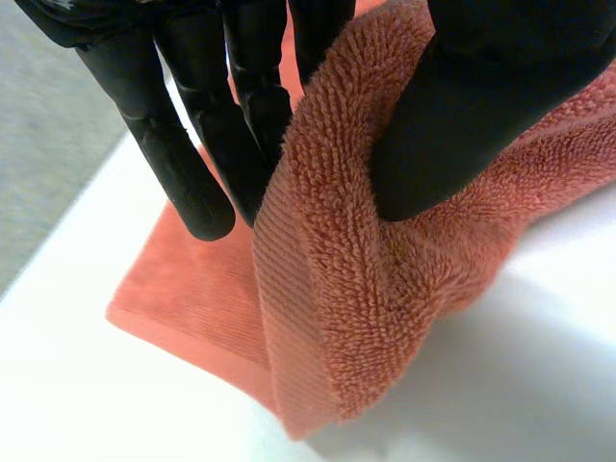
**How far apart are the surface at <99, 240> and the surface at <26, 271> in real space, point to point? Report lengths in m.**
0.187 m

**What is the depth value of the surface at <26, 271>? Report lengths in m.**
0.542 m

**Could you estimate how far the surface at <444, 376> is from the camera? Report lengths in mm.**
166 mm

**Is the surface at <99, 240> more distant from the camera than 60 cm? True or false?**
false

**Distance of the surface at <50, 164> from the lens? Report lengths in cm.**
54.7 cm

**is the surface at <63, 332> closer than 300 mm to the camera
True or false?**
false

